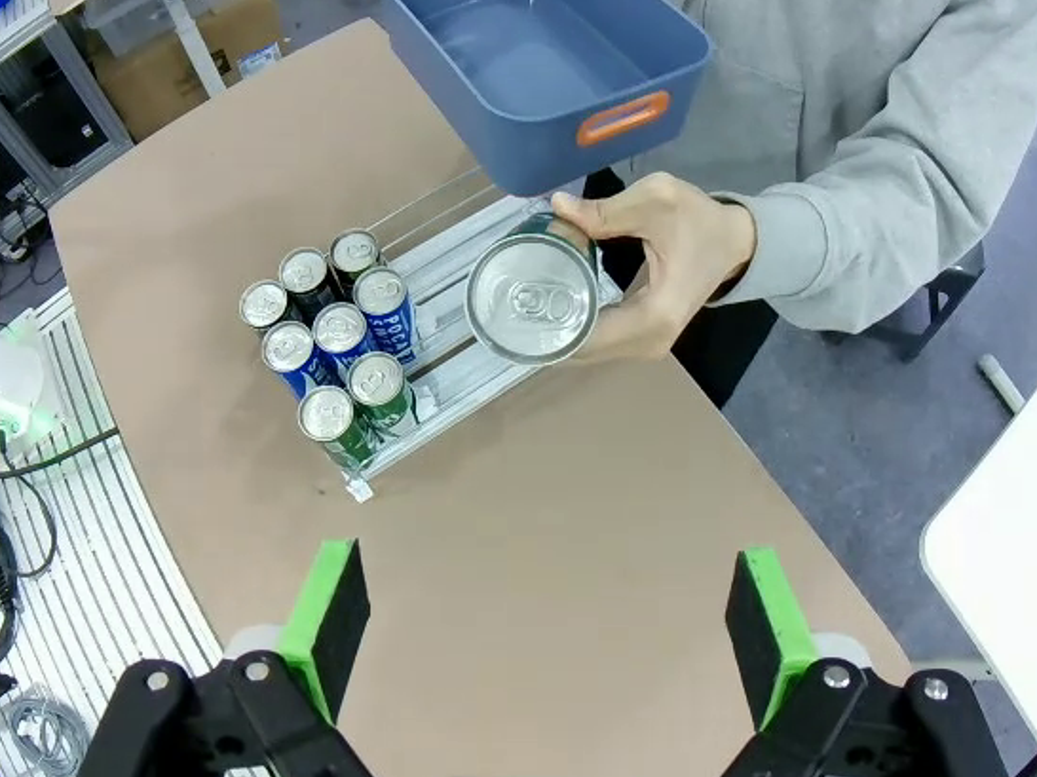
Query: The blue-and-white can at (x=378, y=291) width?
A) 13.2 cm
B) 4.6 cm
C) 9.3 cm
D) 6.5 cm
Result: B)
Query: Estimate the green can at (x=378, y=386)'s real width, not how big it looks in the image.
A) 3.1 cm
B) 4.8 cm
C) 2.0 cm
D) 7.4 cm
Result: B)
